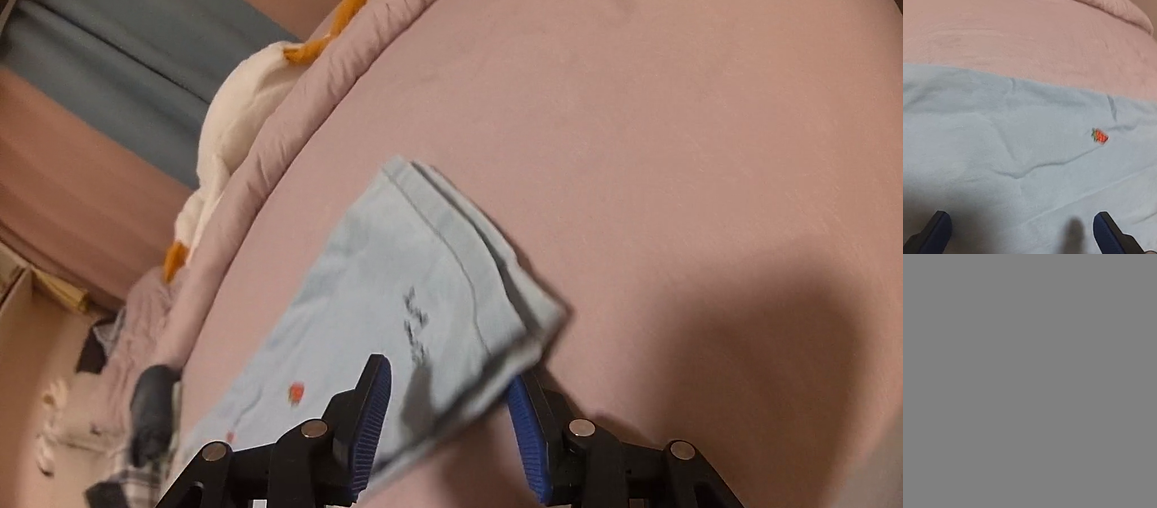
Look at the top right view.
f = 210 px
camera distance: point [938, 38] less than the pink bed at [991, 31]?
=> yes
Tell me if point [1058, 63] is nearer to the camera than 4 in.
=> no
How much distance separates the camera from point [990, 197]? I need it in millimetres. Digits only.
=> 114
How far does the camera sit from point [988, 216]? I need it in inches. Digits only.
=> 4.2
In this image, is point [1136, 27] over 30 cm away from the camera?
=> yes
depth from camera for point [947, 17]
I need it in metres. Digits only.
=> 0.224
